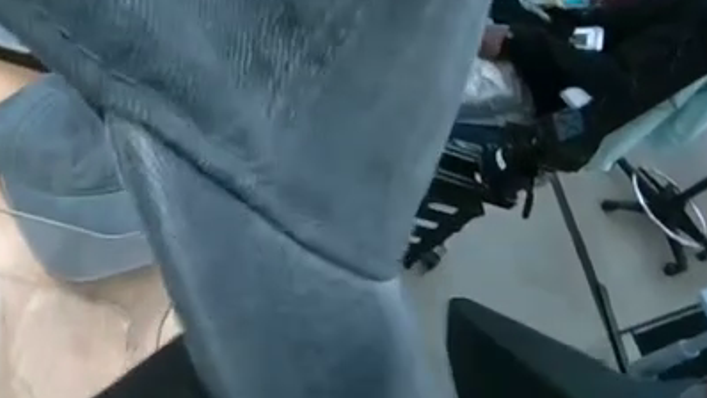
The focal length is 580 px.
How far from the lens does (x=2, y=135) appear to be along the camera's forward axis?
0.477m

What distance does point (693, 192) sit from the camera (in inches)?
110.18

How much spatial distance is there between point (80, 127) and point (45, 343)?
19.5 cm

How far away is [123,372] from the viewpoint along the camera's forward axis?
45.9cm

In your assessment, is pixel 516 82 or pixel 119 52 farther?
pixel 516 82

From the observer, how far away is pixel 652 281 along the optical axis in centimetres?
255.5

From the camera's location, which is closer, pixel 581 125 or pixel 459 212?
pixel 581 125

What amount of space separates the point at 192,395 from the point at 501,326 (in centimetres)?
4.9

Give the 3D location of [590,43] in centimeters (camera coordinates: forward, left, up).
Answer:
(147.2, -56.7, 37.5)

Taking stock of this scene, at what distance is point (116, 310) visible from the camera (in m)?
0.485

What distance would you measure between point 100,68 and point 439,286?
6.311 feet

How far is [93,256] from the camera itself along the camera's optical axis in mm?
469

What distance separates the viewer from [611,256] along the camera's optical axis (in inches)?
98.97

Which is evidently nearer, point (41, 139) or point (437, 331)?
point (41, 139)

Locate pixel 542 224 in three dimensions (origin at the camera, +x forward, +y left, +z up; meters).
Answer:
(2.453, -0.764, -0.108)

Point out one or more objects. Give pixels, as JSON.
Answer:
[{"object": "hat", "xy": [309, 334]}]

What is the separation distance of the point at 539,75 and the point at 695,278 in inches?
69.89

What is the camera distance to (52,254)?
468 mm
